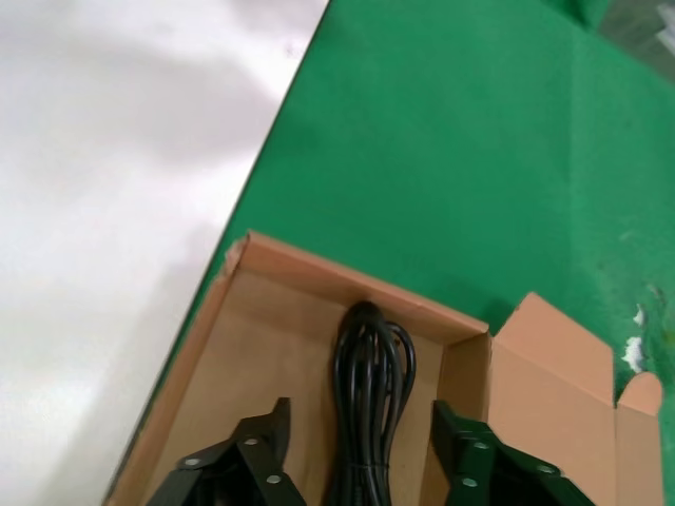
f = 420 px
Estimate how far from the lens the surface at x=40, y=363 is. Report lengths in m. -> 0.230 metres
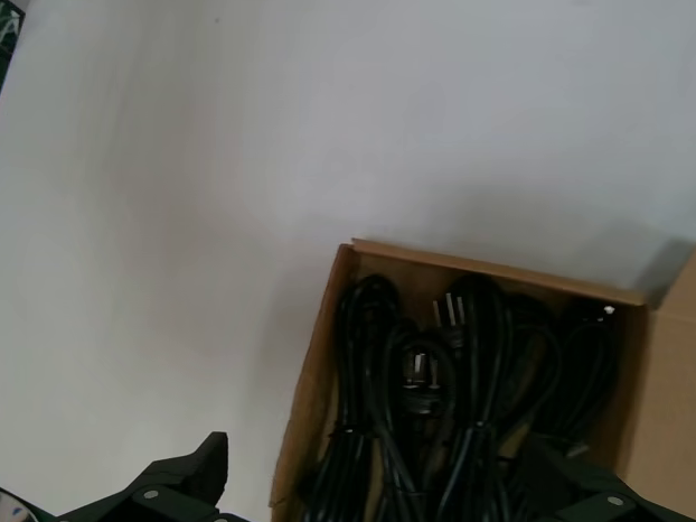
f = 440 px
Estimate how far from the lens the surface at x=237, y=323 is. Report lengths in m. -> 0.339 metres
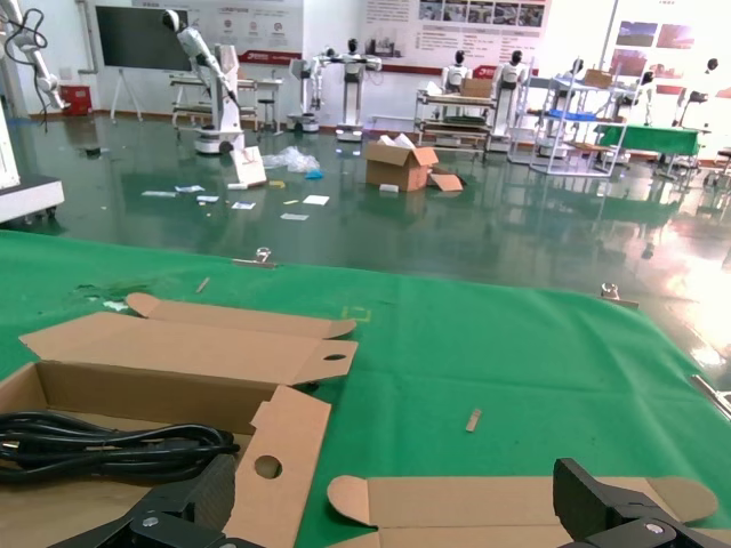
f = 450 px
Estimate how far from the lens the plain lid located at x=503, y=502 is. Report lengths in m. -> 0.363 metres
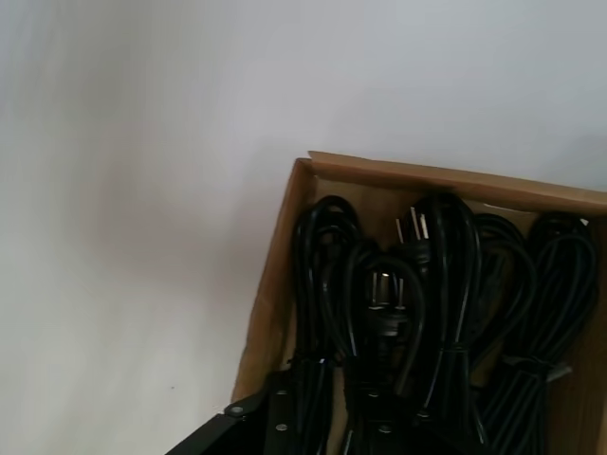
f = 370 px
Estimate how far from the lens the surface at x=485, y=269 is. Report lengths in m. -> 0.229 metres
